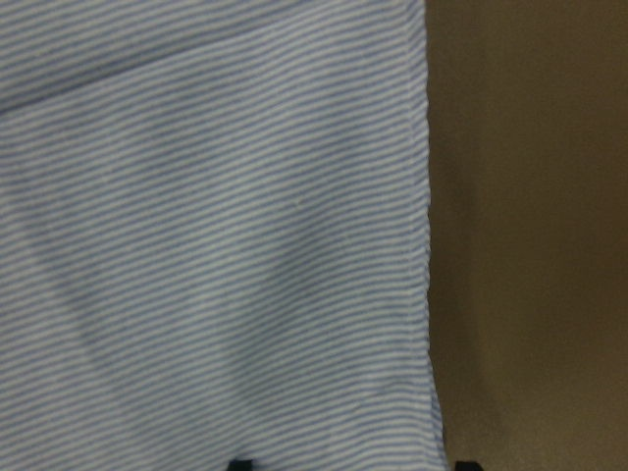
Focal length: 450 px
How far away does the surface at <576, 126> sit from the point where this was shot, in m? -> It's about 0.147 m away.
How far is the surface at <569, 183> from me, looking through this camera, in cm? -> Roughly 14.8 cm.
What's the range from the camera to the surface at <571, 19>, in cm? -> Roughly 14.5 cm.
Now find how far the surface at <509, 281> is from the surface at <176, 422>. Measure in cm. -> The distance is about 11.5 cm.
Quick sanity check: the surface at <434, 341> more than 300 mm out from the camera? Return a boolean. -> False
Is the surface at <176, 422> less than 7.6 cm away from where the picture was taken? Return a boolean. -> False
